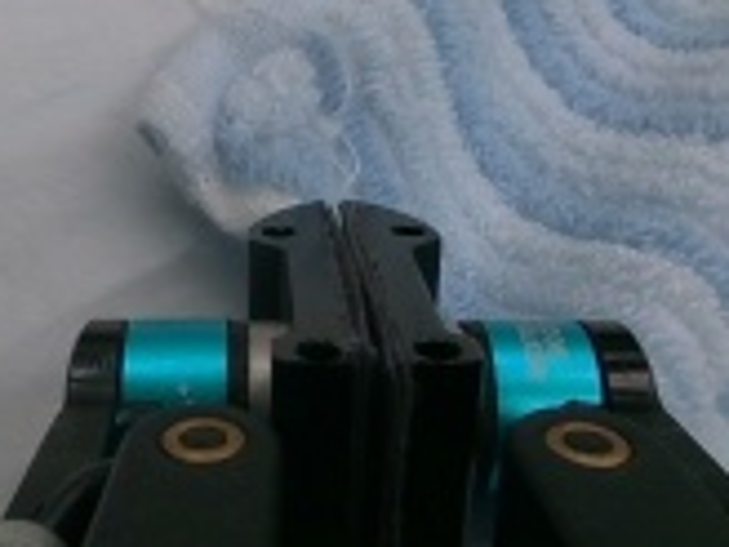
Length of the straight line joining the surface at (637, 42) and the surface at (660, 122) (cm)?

1.8

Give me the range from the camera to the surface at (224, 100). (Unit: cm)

10.8

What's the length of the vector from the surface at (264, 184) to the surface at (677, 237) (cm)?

5.3

